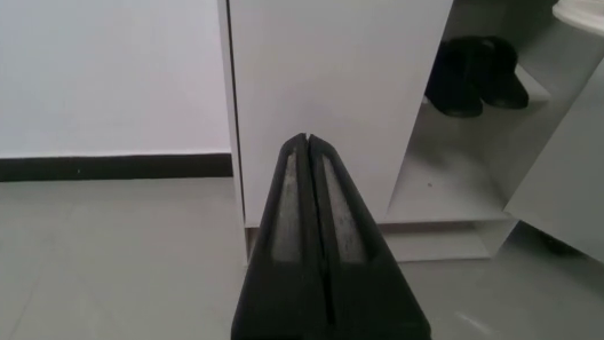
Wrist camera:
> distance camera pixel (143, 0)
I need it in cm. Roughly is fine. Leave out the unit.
67
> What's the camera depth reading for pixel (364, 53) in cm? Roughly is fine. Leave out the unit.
47
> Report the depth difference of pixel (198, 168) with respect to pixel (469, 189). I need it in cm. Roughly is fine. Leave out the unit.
14
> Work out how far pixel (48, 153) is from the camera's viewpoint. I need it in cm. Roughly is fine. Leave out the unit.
87
